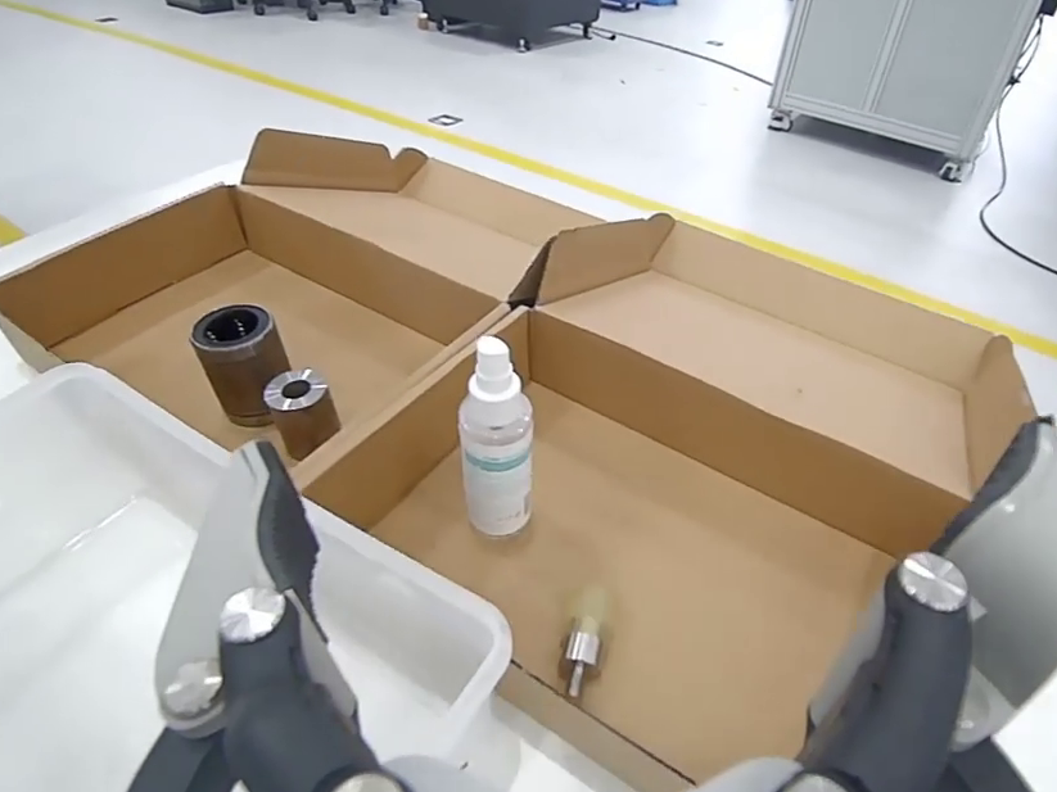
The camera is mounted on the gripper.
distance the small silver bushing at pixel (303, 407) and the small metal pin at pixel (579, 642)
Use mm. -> About 221 mm.
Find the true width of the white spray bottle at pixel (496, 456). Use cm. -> About 3.8 cm.
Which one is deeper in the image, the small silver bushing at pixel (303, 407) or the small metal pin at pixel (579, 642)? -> The small silver bushing.
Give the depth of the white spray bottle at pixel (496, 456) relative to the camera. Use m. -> About 0.330 m.
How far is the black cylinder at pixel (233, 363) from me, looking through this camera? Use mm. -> About 391 mm.
